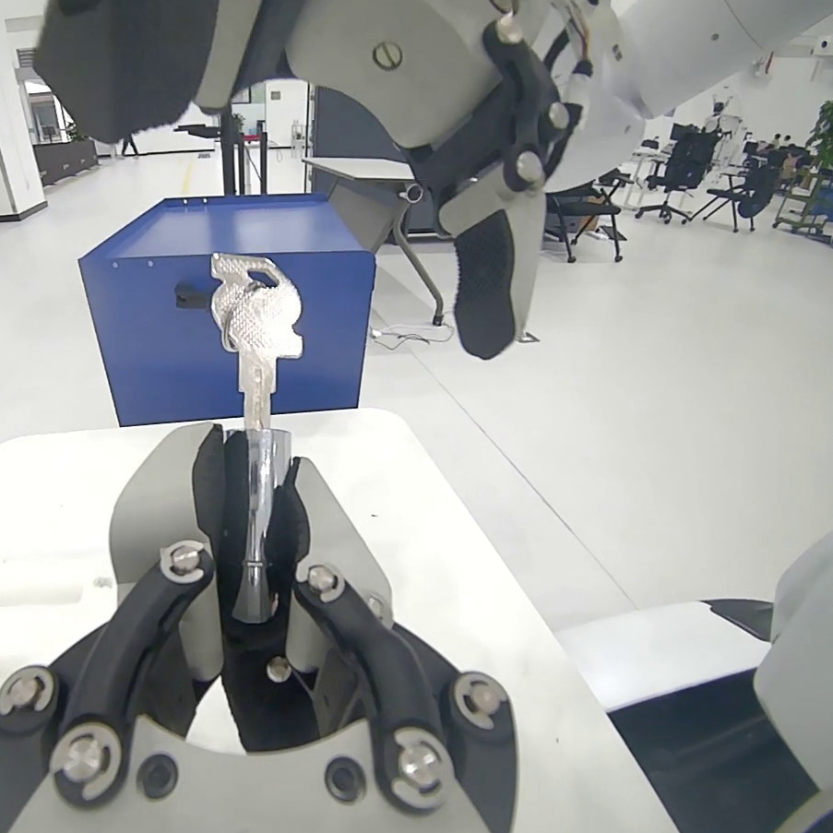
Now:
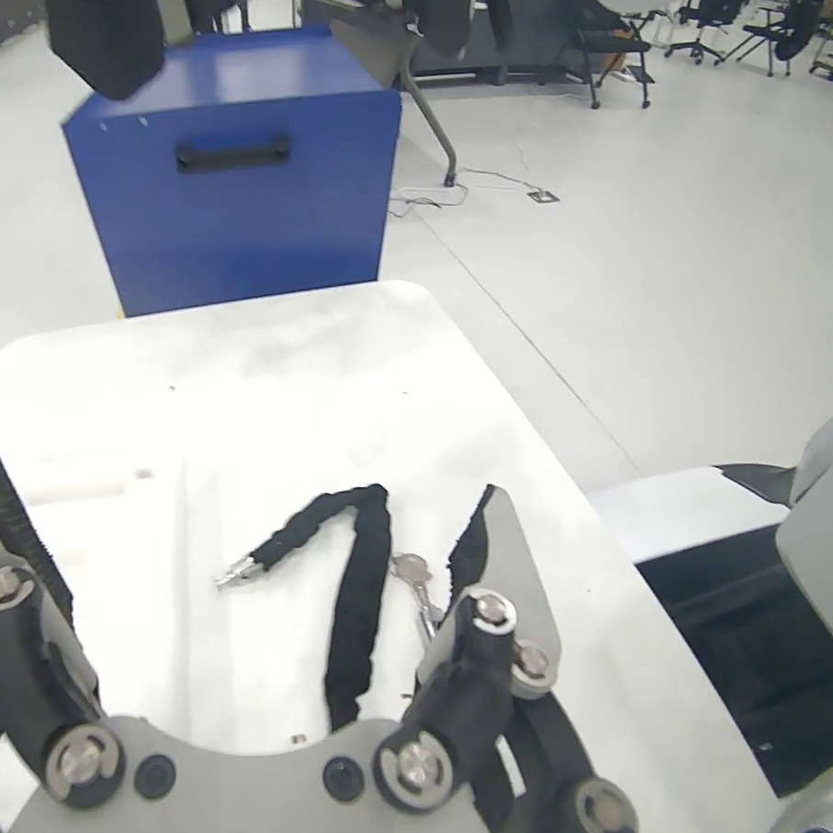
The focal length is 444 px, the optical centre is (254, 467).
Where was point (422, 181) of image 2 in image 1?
[412, 319]
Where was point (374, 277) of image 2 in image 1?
[354, 404]
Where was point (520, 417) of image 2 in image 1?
[487, 545]
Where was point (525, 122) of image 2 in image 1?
hidden
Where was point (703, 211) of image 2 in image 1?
[676, 352]
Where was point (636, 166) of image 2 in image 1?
[610, 312]
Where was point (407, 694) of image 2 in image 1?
out of view
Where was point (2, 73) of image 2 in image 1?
[51, 206]
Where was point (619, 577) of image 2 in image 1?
[589, 722]
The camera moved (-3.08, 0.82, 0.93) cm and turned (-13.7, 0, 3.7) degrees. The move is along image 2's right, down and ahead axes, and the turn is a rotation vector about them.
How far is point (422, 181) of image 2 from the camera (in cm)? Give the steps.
Match in image 1: (412, 319)
Lens distortion: too large to triangulate
Depth by eye ≈ 226.4 cm
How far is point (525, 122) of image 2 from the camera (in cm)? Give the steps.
Match in image 1: hidden, so can't triangulate
Depth by eye ≈ 274.9 cm
